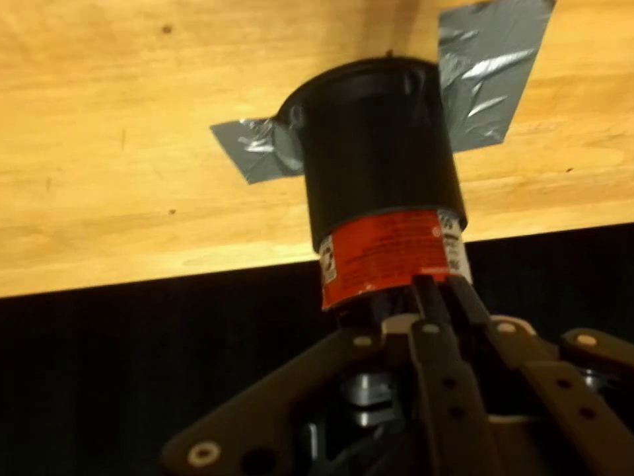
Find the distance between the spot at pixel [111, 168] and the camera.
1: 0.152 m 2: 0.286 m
2
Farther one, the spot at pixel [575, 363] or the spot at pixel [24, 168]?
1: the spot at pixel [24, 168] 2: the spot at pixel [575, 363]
1
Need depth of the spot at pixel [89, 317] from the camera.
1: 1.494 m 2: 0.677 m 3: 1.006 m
2
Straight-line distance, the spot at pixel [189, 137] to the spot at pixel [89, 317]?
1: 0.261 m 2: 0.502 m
2
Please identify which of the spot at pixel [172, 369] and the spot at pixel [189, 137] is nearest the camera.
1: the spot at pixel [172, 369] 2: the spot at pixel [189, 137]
2
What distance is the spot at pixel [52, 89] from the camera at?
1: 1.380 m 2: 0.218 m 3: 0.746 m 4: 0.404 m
2
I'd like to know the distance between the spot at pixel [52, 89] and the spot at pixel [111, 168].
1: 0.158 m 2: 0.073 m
2
